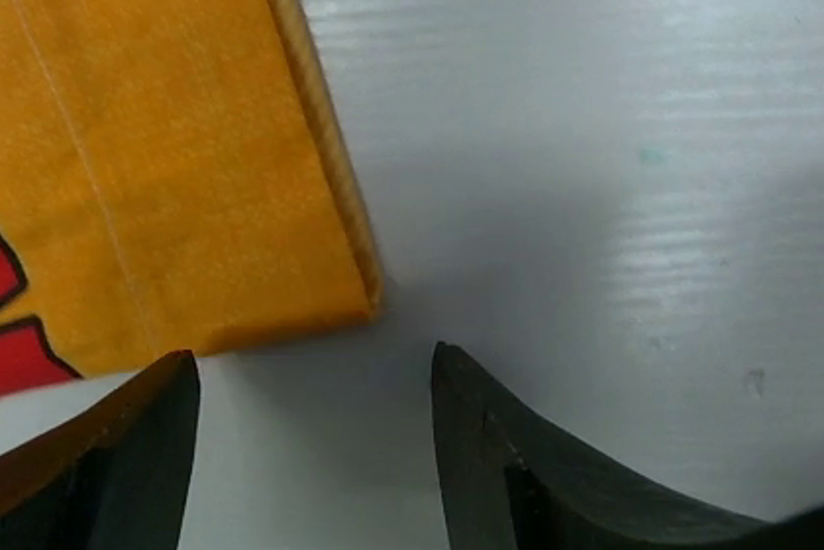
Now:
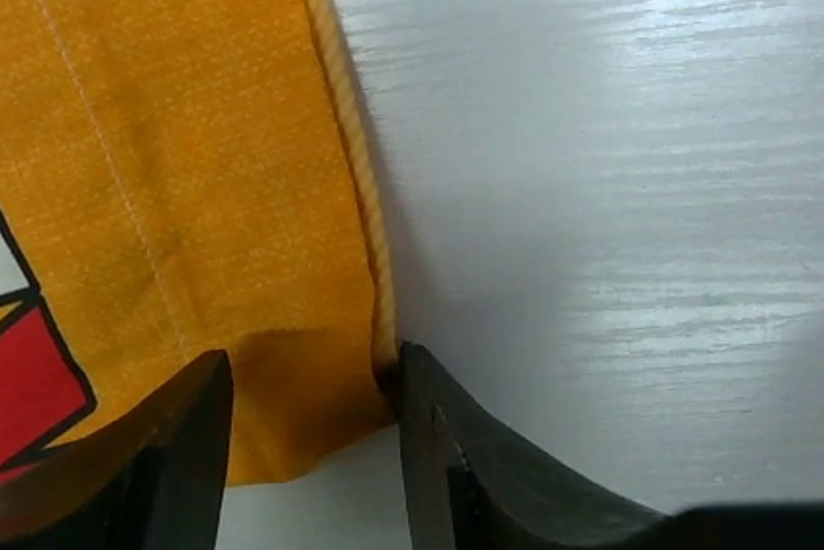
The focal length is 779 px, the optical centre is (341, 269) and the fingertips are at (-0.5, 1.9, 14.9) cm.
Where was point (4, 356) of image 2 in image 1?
out of view
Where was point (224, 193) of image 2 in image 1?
[143, 59]
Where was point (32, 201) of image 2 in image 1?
out of view
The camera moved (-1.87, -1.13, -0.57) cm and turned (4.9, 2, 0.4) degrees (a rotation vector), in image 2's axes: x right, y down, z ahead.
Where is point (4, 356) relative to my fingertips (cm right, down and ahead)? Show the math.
Match in image 1: out of view, so can't triangulate
Depth by eye: about 16.2 cm
Right of the camera = (x - centre x) * depth / focal length = (4 - 341) * 16.2 / 779 = -7.0 cm
Down from the camera = (y - centre y) * depth / focal length = (356 - 269) * 16.2 / 779 = 1.8 cm
Offset = (right, down, depth) - fingertips = (-7.0, 1.8, 16.2) - (-0.5, 1.9, 14.9) = (-6.5, -0.1, 1.3) cm
Between the fingers? no
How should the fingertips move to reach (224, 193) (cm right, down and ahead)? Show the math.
Match in image 1: (143, 59)
Lens distortion: small
Corrected for the turn = (143, 59) rotated by (-4.9, -2, -0.4) degrees = (117, 129)
Shift in x = 117 - 224 = -107 px
Pixels from centre = 117 - 341 = -224 px
Depth = (focal length * move right - pixels from centre * move ahead) / shift = (779 * (-1.87) - (-224) * (-0.57)) / (-107) = (-1456.73 - 127.68) / (-107) = -1584.41 / (-107) = 14.8 cm
Right of the camera = (x - centre x) * depth / focal length = (224 - 341) * 14.8 / 779 = -2.2 cm
Down from the camera = (y - centre y) * depth / focal length = (193 - 269) * 14.8 / 779 = -1.4 cm
Offset = (right, down, depth) - fingertips = (-2.2, -1.4, 14.8) - (-0.5, 1.9, 14.9) = (-1.7, -3.3, -0.1) cm
Between the fingers? no
